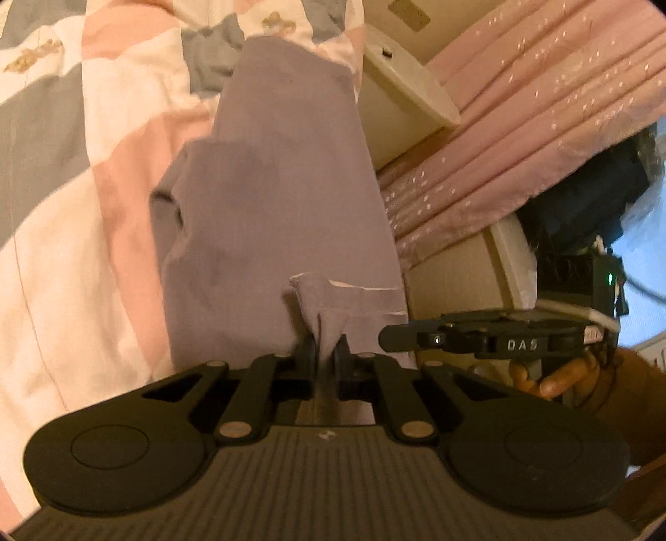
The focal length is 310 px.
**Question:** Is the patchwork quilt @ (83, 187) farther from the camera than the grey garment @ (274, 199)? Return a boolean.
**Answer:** false

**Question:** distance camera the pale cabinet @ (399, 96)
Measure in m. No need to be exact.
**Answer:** I'd estimate 0.72 m.

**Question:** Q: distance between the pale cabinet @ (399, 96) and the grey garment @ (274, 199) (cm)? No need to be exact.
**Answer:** ~69 cm

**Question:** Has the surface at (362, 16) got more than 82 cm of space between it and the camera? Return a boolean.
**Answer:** false

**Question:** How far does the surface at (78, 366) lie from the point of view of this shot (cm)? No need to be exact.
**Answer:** Close to 11 cm.

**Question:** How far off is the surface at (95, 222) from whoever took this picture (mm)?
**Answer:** That's 143 mm.

